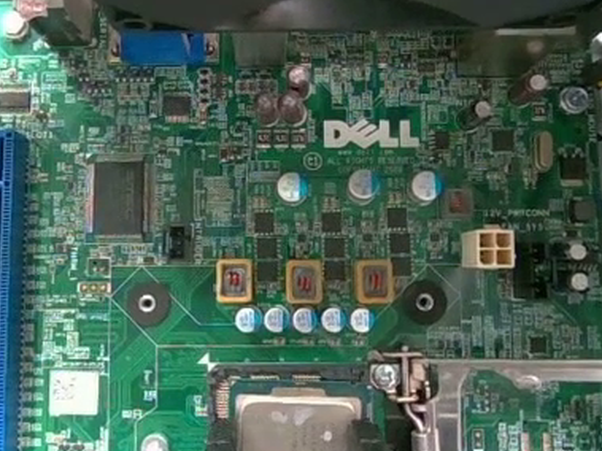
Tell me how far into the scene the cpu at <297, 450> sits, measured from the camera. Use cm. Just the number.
16.0
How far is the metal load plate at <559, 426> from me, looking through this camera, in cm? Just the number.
17.2
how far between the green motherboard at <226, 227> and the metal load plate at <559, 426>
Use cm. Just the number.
10.3
